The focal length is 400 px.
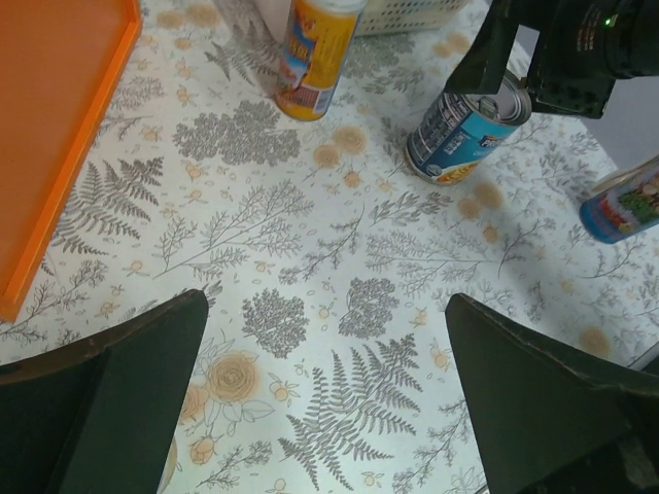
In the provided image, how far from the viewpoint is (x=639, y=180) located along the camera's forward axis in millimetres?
440

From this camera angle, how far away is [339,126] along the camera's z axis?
0.467 metres

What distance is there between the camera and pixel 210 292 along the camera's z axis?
0.352 metres

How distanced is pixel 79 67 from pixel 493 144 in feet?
1.270

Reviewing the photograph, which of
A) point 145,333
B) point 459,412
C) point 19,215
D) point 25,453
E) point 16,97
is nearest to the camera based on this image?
point 25,453

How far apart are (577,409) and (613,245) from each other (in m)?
0.541

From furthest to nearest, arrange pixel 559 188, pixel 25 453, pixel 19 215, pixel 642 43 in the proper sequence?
pixel 559 188 > pixel 19 215 > pixel 642 43 > pixel 25 453

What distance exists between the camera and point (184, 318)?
0.433 feet

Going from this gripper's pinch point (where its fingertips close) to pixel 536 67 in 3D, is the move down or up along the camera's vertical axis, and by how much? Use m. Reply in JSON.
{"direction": "up", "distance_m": 0.159}

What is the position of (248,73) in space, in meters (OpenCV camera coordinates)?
(-0.097, -0.208, 0.463)

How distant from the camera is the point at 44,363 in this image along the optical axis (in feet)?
0.268

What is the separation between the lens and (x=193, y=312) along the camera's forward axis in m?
0.140

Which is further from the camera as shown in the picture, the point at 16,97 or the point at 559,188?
the point at 559,188

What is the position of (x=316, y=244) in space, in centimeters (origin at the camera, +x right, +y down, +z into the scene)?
(-1.5, -0.8, 39.8)

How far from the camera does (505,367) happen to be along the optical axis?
0.100 metres

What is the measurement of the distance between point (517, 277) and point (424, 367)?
0.529 ft

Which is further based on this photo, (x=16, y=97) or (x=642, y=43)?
(x=16, y=97)

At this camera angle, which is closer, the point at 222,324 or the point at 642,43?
the point at 642,43

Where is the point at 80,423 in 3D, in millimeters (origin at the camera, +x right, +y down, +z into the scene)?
(-50, 34, 79)

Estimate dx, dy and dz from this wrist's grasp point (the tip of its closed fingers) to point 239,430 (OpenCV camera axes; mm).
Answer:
(-69, 122, 166)

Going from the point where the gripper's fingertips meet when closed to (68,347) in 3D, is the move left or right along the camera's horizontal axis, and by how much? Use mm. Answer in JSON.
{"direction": "left", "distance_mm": 58}

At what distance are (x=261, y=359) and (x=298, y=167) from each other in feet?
0.669

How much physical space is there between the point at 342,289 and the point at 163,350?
277mm

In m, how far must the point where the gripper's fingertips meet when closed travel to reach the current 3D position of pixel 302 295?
0.226

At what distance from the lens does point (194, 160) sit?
0.400 m

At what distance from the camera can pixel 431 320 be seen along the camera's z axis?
1.305 ft

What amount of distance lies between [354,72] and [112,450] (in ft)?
1.666
